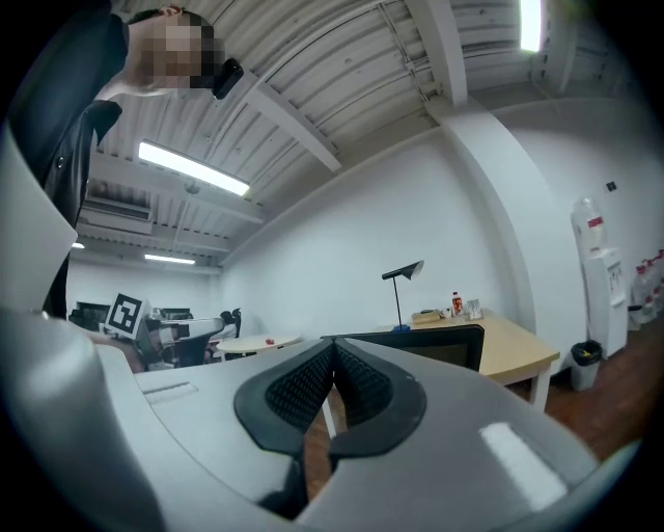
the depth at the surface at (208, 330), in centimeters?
That's 20.7cm.
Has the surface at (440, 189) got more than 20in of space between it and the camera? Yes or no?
yes
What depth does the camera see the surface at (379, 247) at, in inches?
The camera is 64.9in from the surface at (379, 247).
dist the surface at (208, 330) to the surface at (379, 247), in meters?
Just about 1.622m.
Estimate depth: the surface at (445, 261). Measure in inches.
50.1in or so.
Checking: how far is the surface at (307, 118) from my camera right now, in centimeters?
Approximately 143.9cm.
